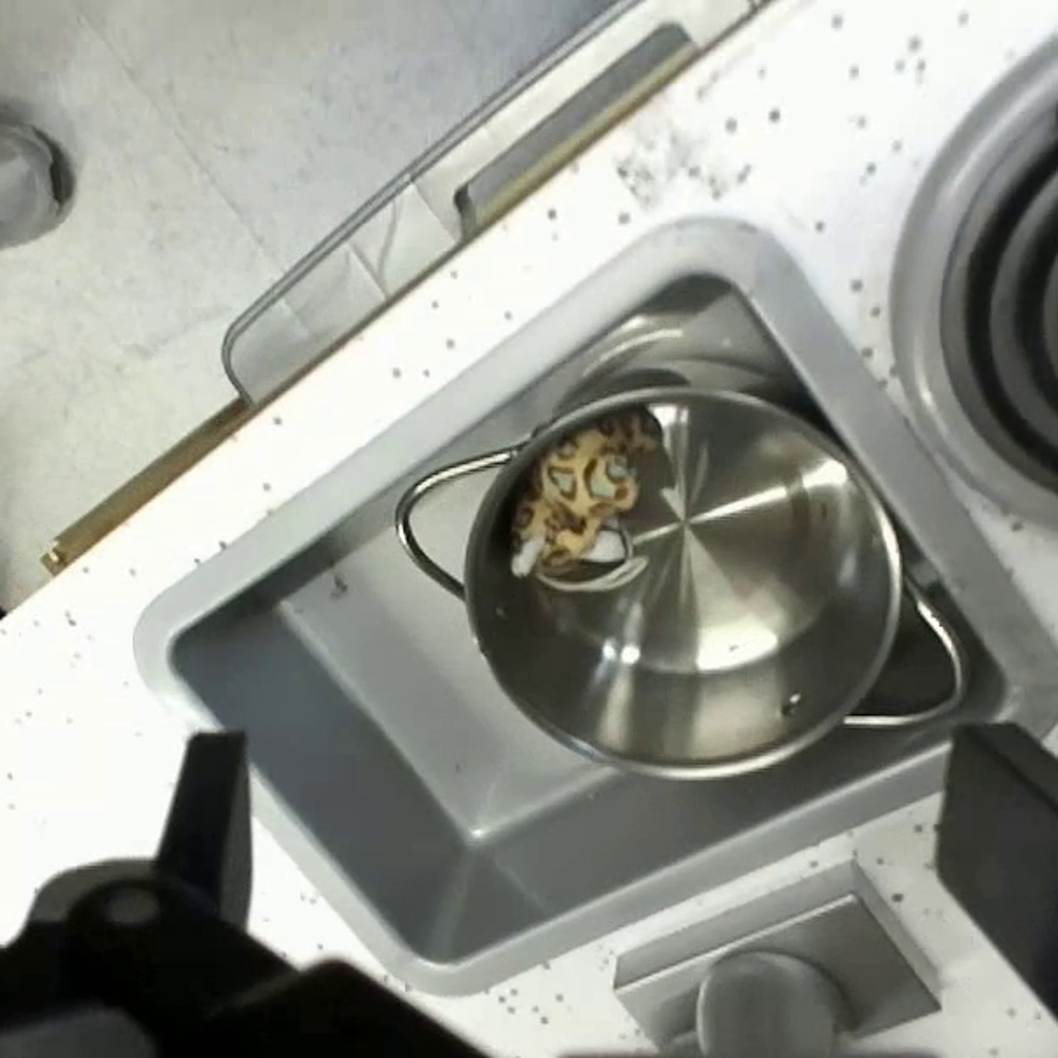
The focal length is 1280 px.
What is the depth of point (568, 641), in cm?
44.0
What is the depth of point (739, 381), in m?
0.369
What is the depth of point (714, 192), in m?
0.339
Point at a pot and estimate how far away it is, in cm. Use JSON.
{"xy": [751, 673], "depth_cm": 42.4}
